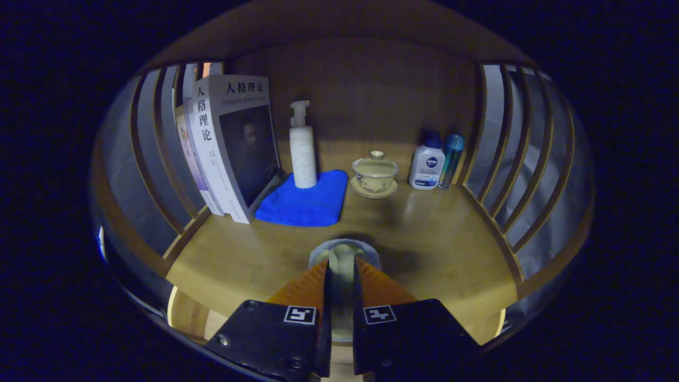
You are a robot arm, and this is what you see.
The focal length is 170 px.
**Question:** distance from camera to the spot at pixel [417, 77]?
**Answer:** 21.5 cm.

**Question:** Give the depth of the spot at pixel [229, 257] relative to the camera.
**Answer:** 17.7 cm.

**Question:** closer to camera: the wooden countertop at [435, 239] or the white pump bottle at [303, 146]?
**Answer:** The wooden countertop.

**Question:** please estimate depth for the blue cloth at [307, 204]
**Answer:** 24.8 cm.

